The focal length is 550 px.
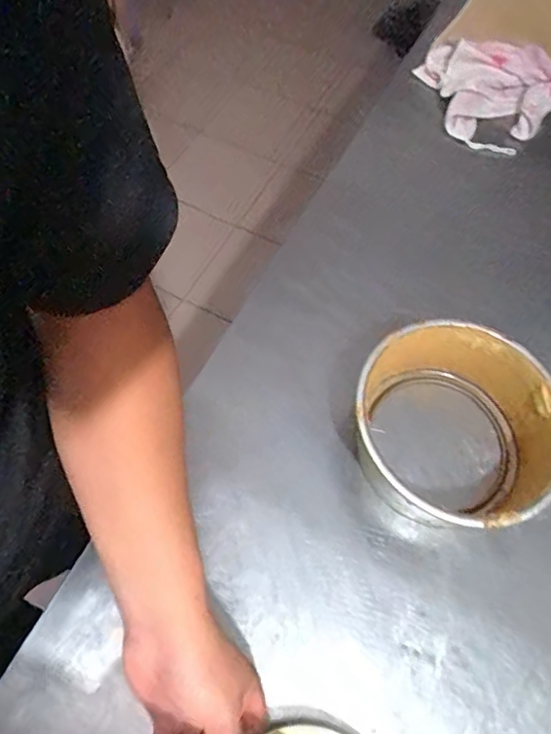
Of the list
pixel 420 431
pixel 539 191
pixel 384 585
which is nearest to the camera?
pixel 384 585

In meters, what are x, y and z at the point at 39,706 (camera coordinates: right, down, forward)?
(-0.161, 0.231, 0.388)

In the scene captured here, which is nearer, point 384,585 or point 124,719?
point 124,719

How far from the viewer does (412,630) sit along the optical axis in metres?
0.419

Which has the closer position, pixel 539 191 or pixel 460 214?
pixel 539 191

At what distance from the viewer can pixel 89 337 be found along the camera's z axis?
32.1 cm

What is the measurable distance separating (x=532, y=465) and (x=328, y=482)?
160mm

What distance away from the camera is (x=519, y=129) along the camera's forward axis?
24.64 inches

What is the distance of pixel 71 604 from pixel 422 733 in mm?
260

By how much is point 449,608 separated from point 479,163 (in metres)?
0.504

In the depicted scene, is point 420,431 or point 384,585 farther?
point 420,431

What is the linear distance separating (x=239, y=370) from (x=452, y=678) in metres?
0.287

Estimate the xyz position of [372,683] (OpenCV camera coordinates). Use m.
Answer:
(0.068, 0.224, 0.405)

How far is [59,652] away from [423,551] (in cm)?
27.8

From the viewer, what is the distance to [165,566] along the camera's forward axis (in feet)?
1.100

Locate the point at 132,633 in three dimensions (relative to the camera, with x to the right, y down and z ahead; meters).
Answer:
(-0.086, 0.160, 0.342)

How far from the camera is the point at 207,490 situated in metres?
0.453

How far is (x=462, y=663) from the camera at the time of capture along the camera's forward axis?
41.1 cm

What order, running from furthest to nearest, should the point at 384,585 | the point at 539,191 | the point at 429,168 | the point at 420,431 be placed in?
the point at 429,168
the point at 539,191
the point at 420,431
the point at 384,585

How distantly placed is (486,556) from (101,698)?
30.1cm

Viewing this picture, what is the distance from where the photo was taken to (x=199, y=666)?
0.332 metres

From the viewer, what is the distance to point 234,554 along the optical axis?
0.432m

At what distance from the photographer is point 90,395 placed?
0.330 metres
